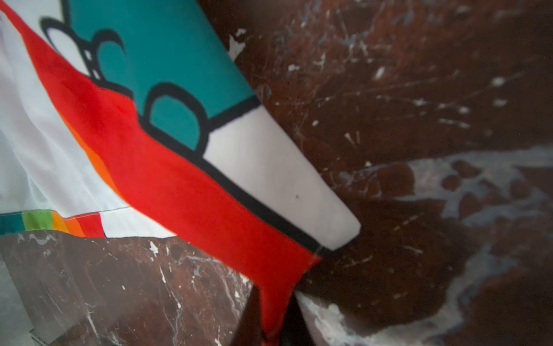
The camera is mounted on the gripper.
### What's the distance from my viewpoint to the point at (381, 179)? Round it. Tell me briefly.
The camera is separated from the point at (381, 179) by 7 centimeters.

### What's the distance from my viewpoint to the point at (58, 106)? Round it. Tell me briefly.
The camera is separated from the point at (58, 106) by 10 centimeters.

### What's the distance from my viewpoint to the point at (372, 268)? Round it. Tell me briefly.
The camera is separated from the point at (372, 268) by 8 centimeters.

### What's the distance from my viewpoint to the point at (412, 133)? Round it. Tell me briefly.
The camera is separated from the point at (412, 133) by 7 centimeters.

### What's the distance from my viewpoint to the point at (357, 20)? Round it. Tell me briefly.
The camera is separated from the point at (357, 20) by 6 centimeters.

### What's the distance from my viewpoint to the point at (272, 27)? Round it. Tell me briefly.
The camera is separated from the point at (272, 27) by 8 centimeters.

